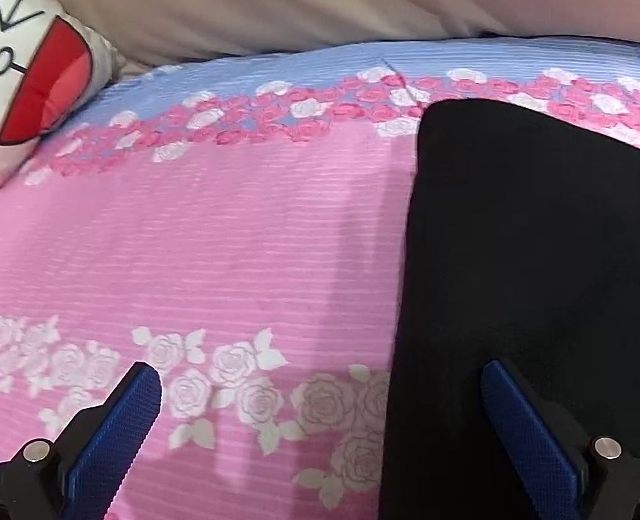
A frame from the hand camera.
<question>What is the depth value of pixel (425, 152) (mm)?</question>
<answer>Depth: 190 millimeters.</answer>
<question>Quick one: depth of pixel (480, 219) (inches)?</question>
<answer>Pixel (480, 219) sits about 6.2 inches away.</answer>
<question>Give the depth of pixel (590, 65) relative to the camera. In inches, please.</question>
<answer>Close to 12.7 inches.</answer>
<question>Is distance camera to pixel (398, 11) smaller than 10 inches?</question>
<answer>no</answer>
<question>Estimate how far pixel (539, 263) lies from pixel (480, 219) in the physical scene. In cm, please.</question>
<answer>Somewhere around 3.1 centimeters.</answer>
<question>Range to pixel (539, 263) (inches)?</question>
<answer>Somewhere near 5.6 inches.</answer>
